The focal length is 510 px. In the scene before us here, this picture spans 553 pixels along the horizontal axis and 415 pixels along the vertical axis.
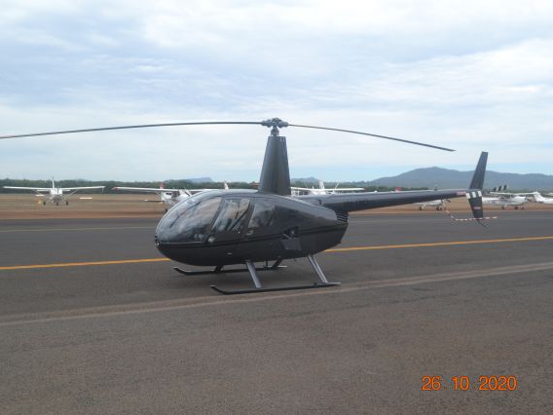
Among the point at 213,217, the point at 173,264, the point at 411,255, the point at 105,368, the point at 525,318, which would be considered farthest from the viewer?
the point at 411,255

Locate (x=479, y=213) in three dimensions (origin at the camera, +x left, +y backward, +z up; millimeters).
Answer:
(-5354, -13723, -168)

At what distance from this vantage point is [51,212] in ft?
118

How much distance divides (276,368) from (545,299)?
5.96 meters

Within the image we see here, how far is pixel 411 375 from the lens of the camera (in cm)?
529

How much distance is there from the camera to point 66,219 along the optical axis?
1101 inches

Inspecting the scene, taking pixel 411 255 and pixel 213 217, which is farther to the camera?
pixel 411 255

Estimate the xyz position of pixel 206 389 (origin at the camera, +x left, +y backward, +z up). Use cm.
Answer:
(65, -481, -170)

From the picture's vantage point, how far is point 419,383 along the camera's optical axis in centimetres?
510

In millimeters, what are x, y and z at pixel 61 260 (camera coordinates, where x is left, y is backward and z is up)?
(5292, -12560, -1308)

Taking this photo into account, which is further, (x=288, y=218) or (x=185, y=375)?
(x=288, y=218)

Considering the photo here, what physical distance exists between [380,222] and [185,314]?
2181 centimetres

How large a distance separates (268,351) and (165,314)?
2.21 metres

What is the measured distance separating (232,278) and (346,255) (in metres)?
4.73

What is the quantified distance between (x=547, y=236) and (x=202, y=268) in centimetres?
1591

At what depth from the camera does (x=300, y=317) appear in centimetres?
759

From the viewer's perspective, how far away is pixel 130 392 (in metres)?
4.69

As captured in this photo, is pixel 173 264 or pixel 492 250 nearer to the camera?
pixel 173 264

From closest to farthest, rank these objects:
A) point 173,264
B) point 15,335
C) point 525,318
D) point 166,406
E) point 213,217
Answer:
point 166,406 < point 15,335 < point 525,318 < point 213,217 < point 173,264

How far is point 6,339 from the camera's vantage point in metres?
6.15

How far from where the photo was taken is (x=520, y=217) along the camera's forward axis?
116 ft

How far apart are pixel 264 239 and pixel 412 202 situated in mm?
4188

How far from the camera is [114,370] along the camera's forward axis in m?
5.21
